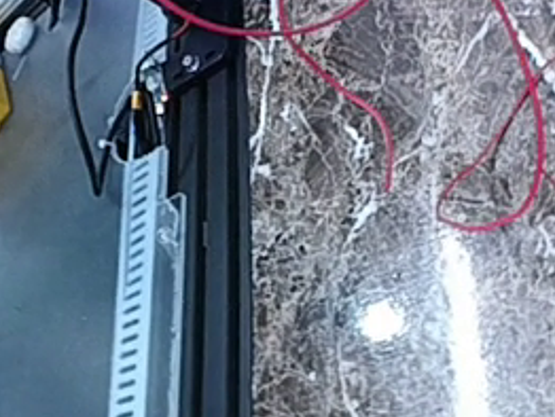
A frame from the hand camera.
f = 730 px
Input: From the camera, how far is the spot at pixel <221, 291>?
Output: The spot at pixel <221, 291> sits about 444 millimetres away.
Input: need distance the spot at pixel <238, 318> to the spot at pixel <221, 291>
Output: About 27 millimetres, straight-line.
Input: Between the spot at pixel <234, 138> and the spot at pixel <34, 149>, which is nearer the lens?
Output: The spot at pixel <234, 138>, it seems.
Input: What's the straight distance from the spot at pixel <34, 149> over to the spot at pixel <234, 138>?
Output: roughly 301 millimetres
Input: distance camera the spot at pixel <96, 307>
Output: The depth is 521 millimetres.
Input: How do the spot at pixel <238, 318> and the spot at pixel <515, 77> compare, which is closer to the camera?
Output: The spot at pixel <515, 77> sits closer.
